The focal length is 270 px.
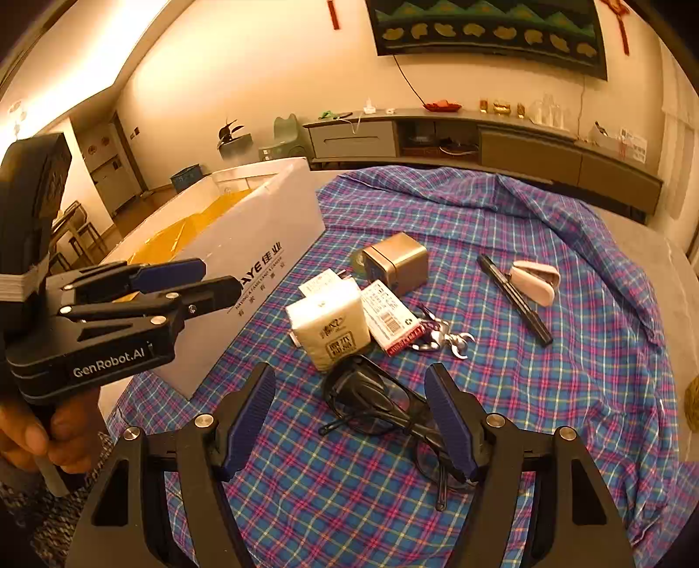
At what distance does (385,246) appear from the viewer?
0.872 feet

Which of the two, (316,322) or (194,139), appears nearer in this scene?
(316,322)

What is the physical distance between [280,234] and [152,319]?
244 millimetres

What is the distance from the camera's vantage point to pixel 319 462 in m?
0.174

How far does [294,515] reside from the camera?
0.143 meters

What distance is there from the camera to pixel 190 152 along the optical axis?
262.4 cm

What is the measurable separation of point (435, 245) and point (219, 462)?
0.323 m

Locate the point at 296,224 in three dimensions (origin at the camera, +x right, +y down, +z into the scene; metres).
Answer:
(-0.068, -0.093, 0.334)

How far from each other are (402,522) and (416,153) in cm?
163.5

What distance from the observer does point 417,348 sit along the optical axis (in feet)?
0.734

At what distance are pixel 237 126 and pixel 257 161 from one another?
16.82 inches

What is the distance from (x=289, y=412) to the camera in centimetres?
20.5

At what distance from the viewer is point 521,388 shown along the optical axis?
179 mm

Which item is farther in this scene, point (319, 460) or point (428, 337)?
point (428, 337)

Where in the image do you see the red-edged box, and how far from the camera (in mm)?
(389, 321), 222 mm

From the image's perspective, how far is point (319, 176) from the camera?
23.66 inches

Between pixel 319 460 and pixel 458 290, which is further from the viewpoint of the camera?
pixel 458 290

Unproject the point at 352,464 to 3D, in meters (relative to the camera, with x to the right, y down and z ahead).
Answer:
(0.002, 0.122, 0.169)
